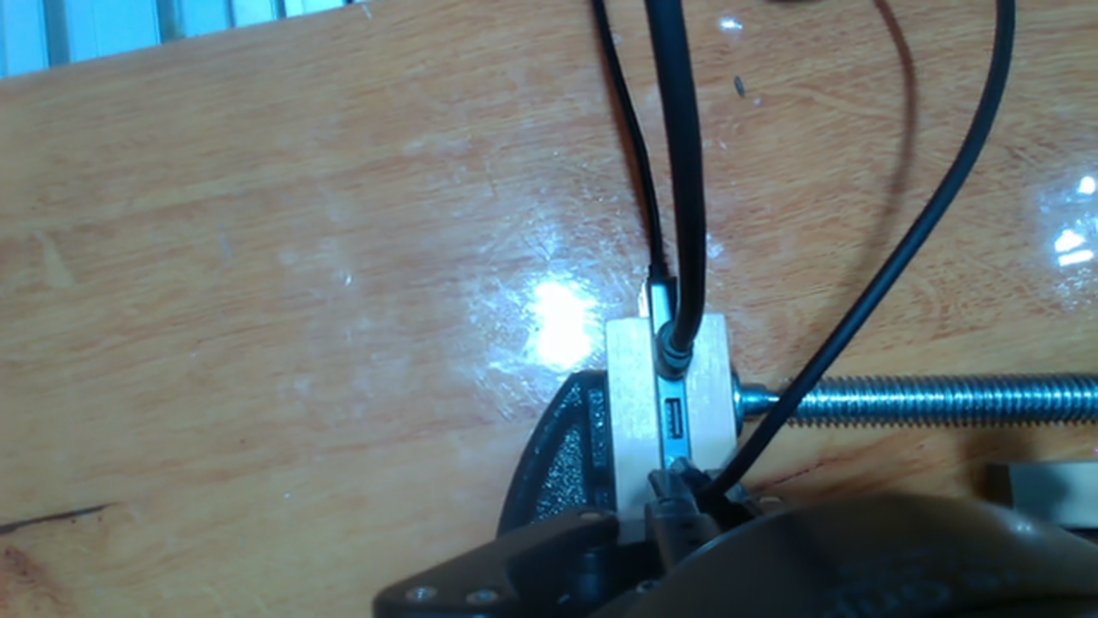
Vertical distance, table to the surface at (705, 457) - 3cm.
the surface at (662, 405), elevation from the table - 3cm.
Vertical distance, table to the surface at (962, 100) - 0cm.
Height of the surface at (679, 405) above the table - 3cm.
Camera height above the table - 27cm.
